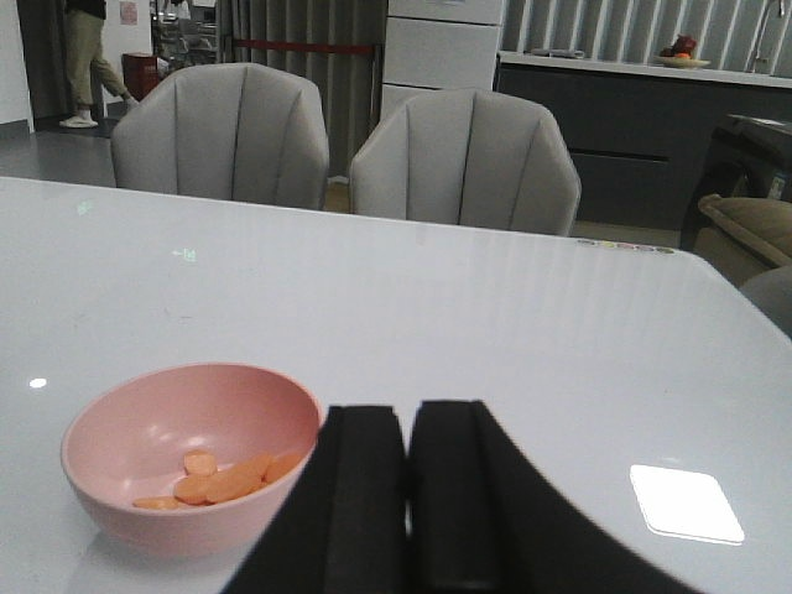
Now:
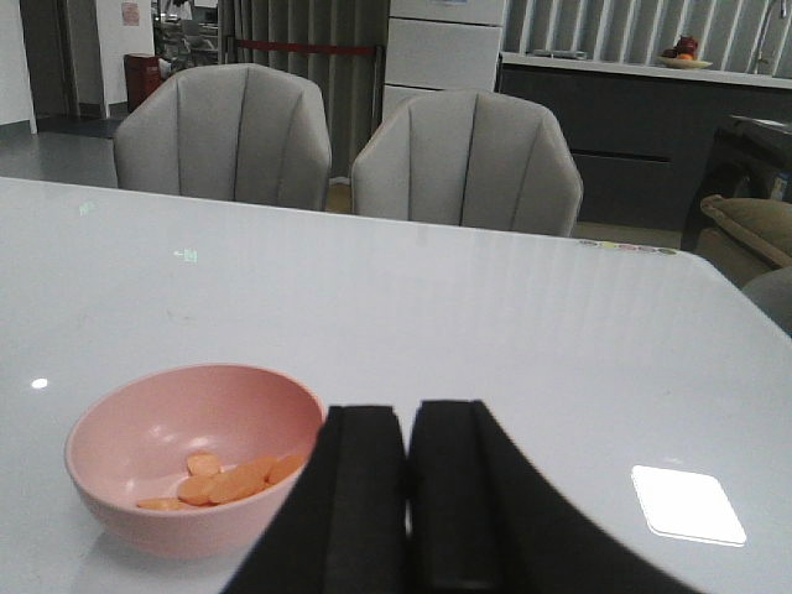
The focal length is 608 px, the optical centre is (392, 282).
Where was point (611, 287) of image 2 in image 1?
[610, 286]
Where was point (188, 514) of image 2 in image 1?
[185, 513]
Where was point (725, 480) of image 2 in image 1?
[724, 480]
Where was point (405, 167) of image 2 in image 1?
[403, 166]
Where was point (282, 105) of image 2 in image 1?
[280, 104]
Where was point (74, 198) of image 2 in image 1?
[71, 197]
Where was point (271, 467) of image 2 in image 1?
[268, 466]
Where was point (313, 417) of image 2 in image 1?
[311, 417]
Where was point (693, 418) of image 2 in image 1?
[691, 417]
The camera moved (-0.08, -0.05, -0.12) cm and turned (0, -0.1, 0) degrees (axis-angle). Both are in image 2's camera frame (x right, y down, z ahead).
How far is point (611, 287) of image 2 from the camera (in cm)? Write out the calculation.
In image 1: (610, 286)
Lens distortion: small
Without the rotation = (610, 286) rotated by (0, 0.1, 0) degrees = (611, 286)
Shift in y = 286 − 287 = -1 px, too small to triangulate
Depth by eye ≈ 74.3 cm
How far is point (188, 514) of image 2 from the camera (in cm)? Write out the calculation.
In image 1: (185, 513)
Lens distortion: small
Without the rotation = (185, 513) rotated by (0, 0.1, 0) degrees = (186, 513)
Shift in x = 186 − 188 = -2 px, too small to triangulate
Depth by eye ≈ 27.9 cm
